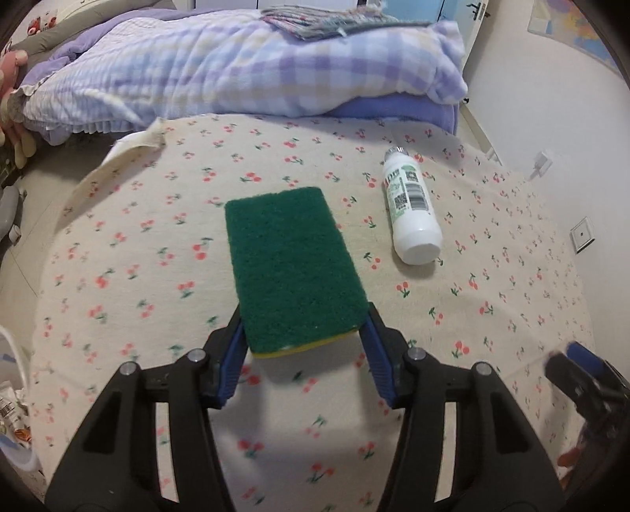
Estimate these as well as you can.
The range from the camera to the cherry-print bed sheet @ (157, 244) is 15.9 centimetres.
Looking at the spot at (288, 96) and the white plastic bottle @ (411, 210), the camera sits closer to the white plastic bottle @ (411, 210).
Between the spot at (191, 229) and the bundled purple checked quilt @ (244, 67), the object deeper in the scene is the bundled purple checked quilt @ (244, 67).
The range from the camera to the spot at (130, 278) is 14.2 centimetres.
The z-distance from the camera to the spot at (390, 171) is 19.5 centimetres.
